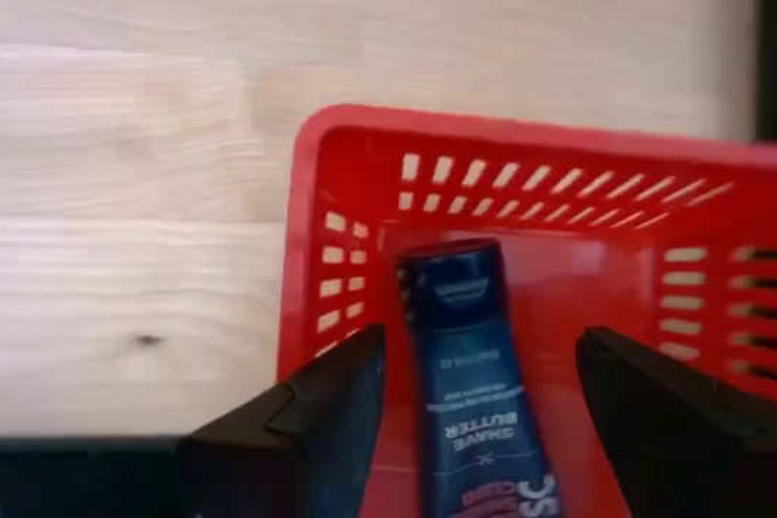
* **range to the red tray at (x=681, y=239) from gripper tips:** 3.2 inches.
